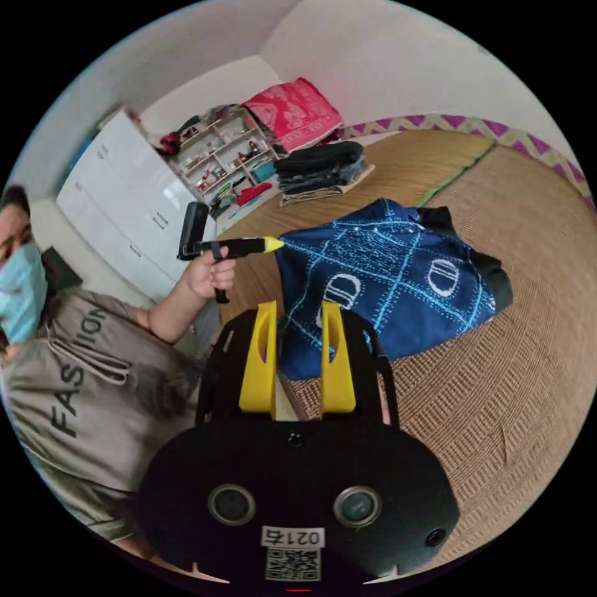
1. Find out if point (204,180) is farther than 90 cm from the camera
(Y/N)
Y
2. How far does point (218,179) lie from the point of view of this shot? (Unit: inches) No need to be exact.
82
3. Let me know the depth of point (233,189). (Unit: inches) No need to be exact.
89
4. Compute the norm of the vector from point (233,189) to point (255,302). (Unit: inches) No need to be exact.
106
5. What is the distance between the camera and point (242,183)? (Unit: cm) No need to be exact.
226
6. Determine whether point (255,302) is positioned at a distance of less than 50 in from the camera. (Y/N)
Y
